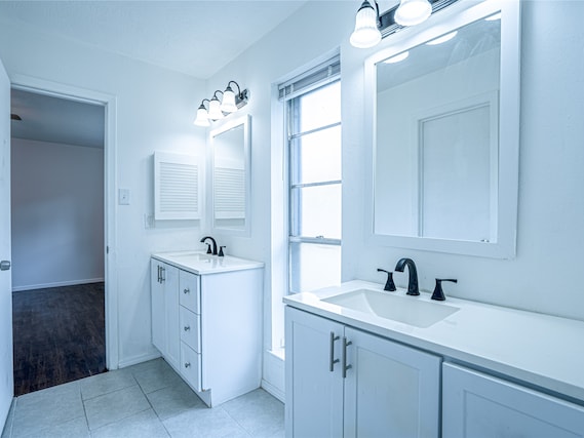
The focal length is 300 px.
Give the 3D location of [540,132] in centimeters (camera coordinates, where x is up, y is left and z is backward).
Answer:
(29, -82, -102)

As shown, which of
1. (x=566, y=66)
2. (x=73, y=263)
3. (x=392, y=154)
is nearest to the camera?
(x=566, y=66)

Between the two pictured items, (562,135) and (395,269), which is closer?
(562,135)

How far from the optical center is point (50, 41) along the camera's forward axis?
2135 millimetres

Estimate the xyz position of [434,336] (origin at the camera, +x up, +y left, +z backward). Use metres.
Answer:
(-0.32, -0.39, -0.83)

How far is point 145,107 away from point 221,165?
79cm

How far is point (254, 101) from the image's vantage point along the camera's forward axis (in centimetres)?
229

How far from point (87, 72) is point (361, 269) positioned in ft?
8.11

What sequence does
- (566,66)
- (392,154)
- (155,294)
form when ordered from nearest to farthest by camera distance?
(566,66) → (392,154) → (155,294)

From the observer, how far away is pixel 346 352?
102 cm

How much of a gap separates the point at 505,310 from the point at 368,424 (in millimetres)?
603

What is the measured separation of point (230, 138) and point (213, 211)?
672mm

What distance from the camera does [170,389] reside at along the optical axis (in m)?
2.12

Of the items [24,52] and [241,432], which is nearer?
[241,432]

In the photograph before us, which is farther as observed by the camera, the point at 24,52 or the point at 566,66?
the point at 24,52

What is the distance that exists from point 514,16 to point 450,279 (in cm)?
96

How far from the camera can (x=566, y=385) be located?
0.61m

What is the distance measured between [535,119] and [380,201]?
25.6 inches

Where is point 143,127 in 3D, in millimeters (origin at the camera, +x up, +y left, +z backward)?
(770, 1255, -2537)

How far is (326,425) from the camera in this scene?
110 cm

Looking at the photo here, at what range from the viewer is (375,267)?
151 cm

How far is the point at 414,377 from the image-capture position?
846 millimetres

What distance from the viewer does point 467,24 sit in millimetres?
1178
